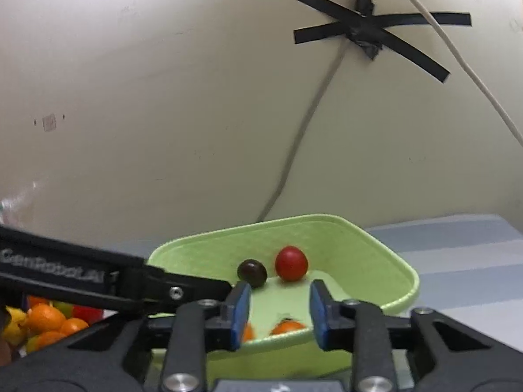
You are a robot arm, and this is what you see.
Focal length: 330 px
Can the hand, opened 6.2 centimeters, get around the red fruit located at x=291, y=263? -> Yes
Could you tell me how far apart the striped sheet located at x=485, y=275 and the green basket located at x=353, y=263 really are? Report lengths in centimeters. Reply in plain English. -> My estimate is 12.2 centimeters.
